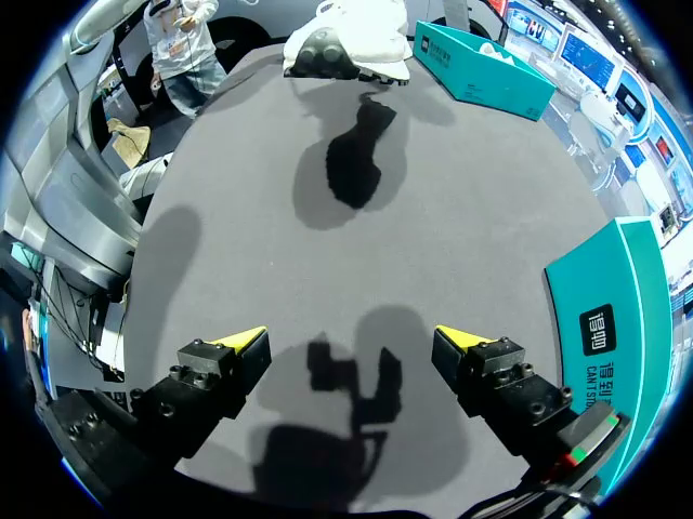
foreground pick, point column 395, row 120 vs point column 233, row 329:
Point column 233, row 329.
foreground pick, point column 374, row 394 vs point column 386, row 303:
Point column 374, row 394.
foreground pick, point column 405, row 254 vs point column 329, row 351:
Point column 329, row 351.
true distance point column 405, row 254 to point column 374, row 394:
15.1cm.
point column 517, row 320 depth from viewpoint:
21.1cm.
